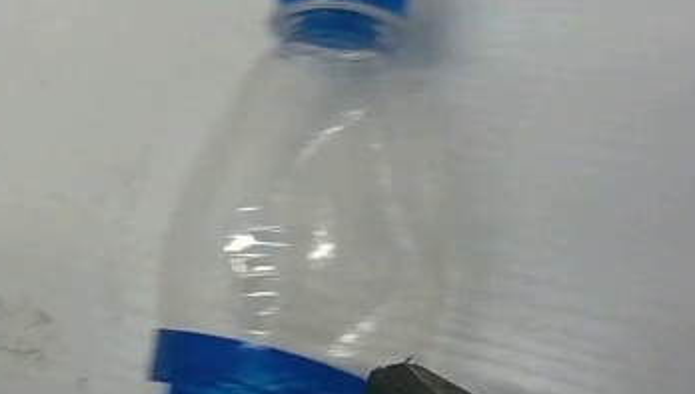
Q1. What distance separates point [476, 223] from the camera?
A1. ~8 inches.

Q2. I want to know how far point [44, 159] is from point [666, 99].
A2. ~6 inches.

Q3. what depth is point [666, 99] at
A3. ~8 inches.

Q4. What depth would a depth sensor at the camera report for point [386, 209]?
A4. ~9 inches.

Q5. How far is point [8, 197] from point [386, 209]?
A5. ~5 inches.

